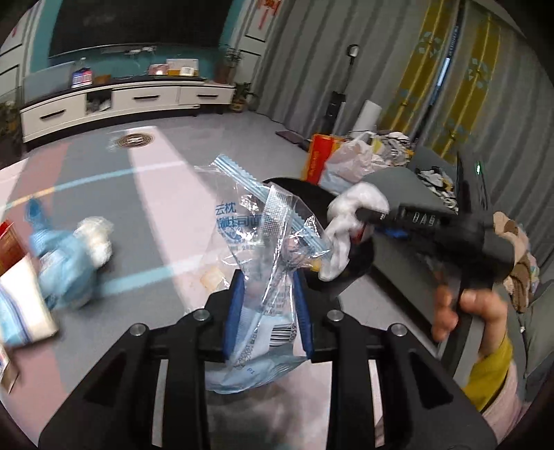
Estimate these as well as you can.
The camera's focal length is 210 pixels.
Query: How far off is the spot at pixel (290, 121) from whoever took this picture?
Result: 226.8 cm
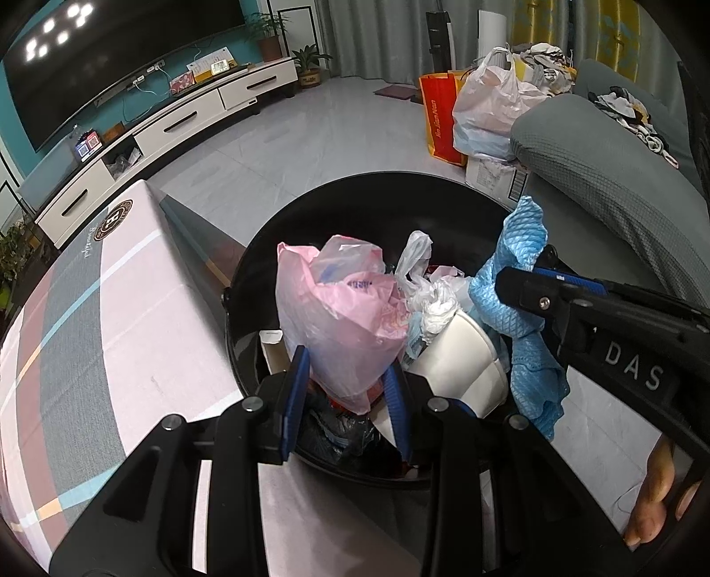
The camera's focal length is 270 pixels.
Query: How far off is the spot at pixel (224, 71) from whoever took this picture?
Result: 130.2 cm
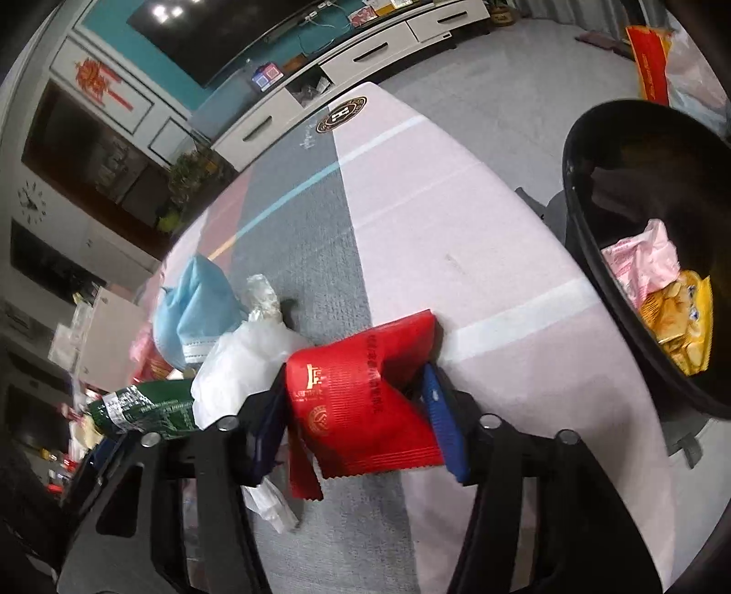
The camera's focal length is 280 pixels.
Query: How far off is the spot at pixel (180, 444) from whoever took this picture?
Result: 6.5 cm
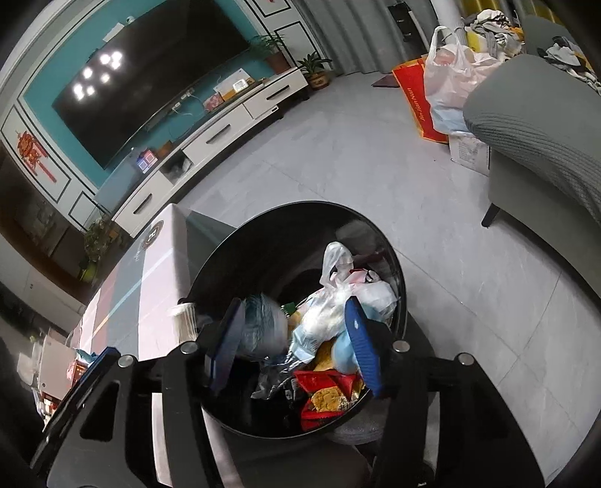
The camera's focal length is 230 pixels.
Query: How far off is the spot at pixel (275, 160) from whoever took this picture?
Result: 133.2 cm
